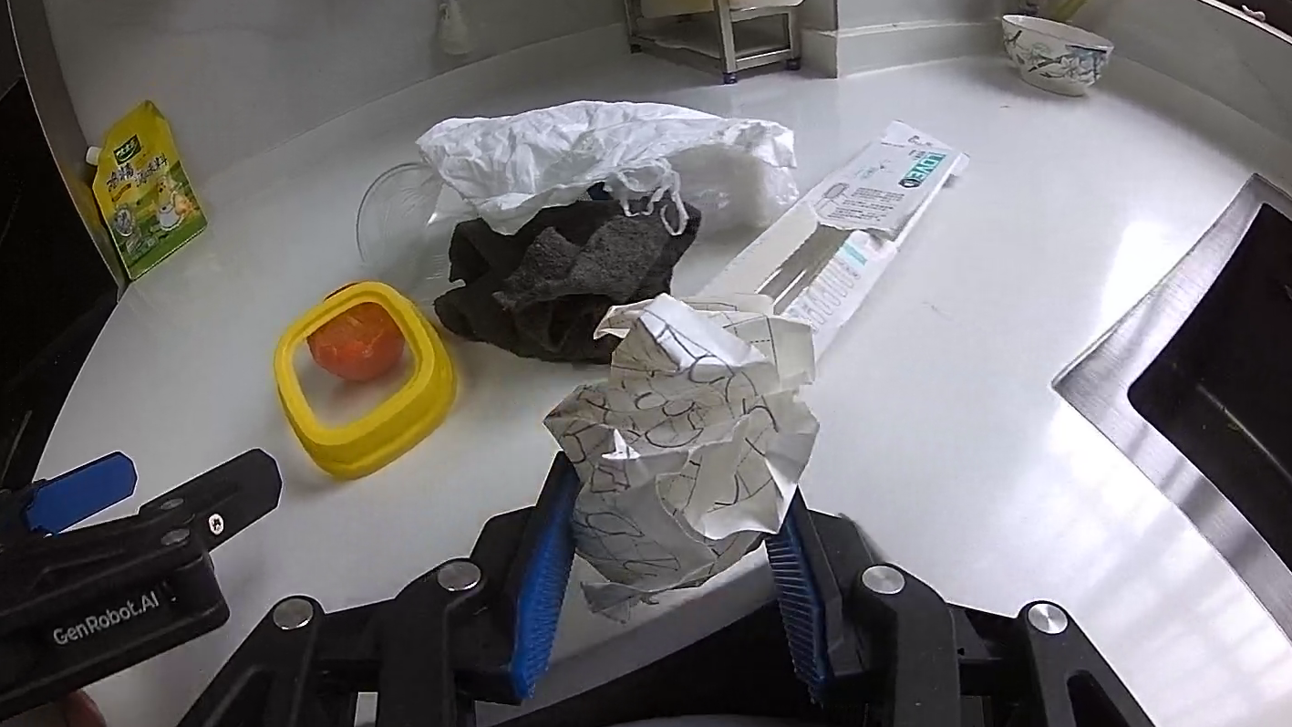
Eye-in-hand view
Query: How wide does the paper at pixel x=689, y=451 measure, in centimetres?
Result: around 4.4 cm
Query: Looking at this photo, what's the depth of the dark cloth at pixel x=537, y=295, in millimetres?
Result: around 168 mm
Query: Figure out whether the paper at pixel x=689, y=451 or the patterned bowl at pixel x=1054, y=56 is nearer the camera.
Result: the paper
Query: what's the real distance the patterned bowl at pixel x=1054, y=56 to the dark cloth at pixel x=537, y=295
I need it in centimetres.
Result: around 48.5 cm
